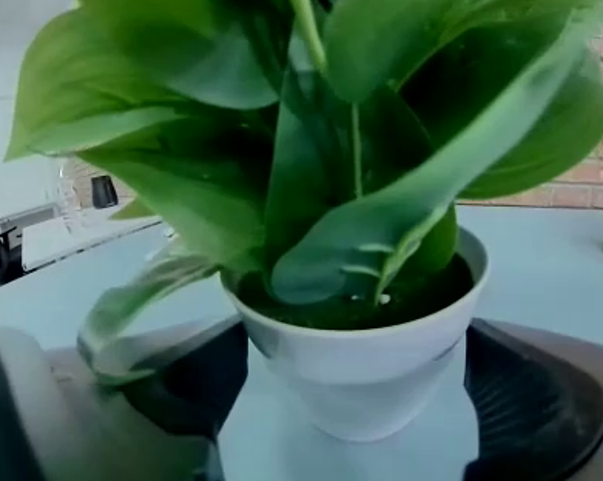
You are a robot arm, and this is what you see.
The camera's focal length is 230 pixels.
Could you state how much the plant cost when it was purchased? The purchase price of the plant cannot be determined from the photo.
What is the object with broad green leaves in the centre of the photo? It is a leafy plant growing in a container.
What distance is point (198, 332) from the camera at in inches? It's roughly 3.0 inches from the lens.
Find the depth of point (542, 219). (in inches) It's roughly 10.5 inches from the lens.
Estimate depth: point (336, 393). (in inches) Maybe 2.6 inches.
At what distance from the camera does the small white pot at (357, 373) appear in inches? Its depth is about 2.3 inches.
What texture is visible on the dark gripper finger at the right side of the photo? The dark gripper finger on the right has a ridged texture.
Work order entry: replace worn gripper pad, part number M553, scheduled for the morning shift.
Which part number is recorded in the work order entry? Part number M553.
